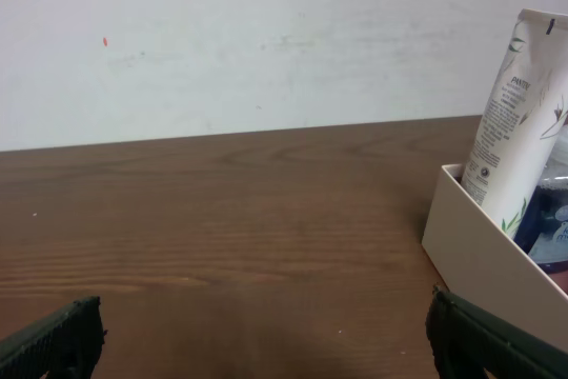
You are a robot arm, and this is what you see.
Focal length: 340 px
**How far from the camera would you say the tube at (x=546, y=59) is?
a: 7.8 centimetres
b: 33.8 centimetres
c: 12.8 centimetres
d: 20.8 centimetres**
d

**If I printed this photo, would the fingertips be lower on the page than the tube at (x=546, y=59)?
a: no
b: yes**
b

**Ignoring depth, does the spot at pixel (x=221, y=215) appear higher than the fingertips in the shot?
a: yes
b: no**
a

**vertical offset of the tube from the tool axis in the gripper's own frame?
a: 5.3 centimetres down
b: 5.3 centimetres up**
b

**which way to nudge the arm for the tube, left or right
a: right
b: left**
a

